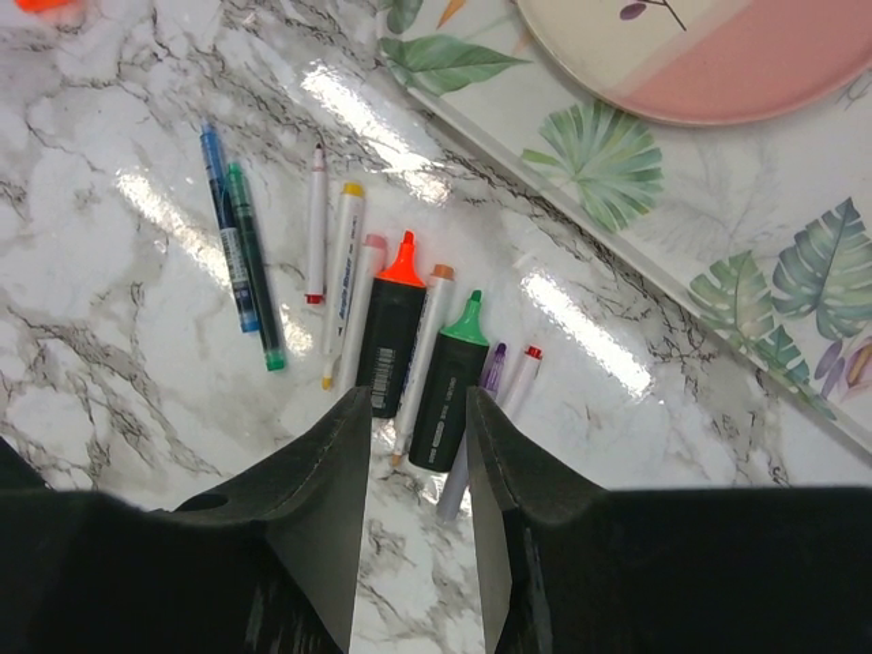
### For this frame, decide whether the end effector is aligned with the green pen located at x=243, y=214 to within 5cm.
No.

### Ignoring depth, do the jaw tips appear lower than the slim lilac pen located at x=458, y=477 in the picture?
No.

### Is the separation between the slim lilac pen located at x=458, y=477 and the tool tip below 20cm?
Yes.

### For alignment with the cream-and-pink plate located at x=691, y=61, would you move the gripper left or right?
Right.

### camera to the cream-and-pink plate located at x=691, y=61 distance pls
26.1cm.

